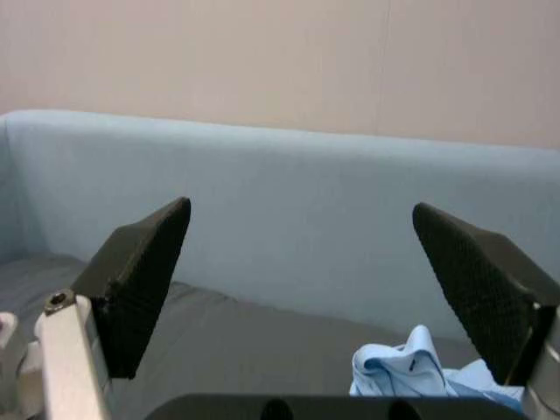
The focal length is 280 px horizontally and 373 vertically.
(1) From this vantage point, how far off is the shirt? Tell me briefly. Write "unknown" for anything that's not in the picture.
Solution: It's roughly 43.6 cm from the lens.
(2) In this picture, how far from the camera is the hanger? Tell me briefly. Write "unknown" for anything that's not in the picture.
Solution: unknown
